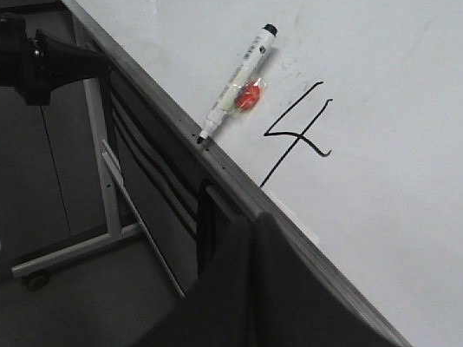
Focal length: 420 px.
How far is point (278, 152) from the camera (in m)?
0.357
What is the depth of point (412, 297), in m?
0.253
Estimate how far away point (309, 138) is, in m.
0.345
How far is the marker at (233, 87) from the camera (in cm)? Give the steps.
Actual span ≈ 13.2 cm
Edges: (198, 143), (273, 26)
Span in the image = sqrt((273 - 198)^2 + (143 - 26)^2) = 139 px
Depth = focal length * actual span / span in the image = 420 * 13.2 / 139 = 39.9 cm
